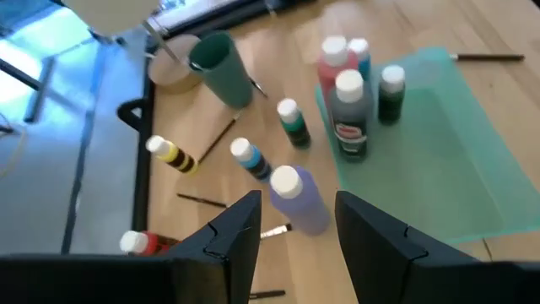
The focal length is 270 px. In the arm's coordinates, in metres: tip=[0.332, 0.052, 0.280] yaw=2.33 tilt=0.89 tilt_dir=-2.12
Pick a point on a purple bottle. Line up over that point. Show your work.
Purple bottle: pixel (297, 199)
Spot straight below the gripper: (350, 272)
Offset right in the image: about -0.032 m
Offset up in the image: about 0.052 m
Image right, in the arm's axes = (cos(yaw), sin(yaw)) = (cos(2.33), sin(2.33)) = (-0.688, 0.725)
Image up, in the arm's axes = (-sin(yaw), cos(yaw)) = (-0.725, -0.688)
Move = offset right * image right + offset up * image up = -0.032 * (-0.688, 0.725) + 0.052 * (-0.725, -0.688) = (-0.016, -0.059) m
New position = tip + move = (0.332, 0.052) + (-0.016, -0.059) = (0.316, -0.007) m
Distance to move = sqrt((-0.016)^2 + (-0.059)^2) = 0.061 m
Lined up before the move (within 0.02 m)? 0.061 >= 0.02, so no
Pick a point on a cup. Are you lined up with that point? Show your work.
Cup: pixel (214, 58)
Spot straight below the gripper: (350, 272)
Offset right in the image: about -0.172 m
Offset up in the image: about 0.334 m
Image right, in the arm's axes = (cos(yaw), sin(yaw)) = (cos(2.33), sin(2.33)) = (-0.688, 0.725)
Image up, in the arm's axes = (-sin(yaw), cos(yaw)) = (-0.725, -0.688)
Move = offset right * image right + offset up * image up = -0.172 * (-0.688, 0.725) + 0.334 * (-0.725, -0.688) = (-0.124, -0.354) m
New position = tip + move = (0.332, 0.052) + (-0.124, -0.354) = (0.208, -0.302) m
Distance to move = sqrt((-0.124)^2 + (-0.354)^2) = 0.375 m
Lined up (within 0.02 m)? 0.375 >= 0.02, so no
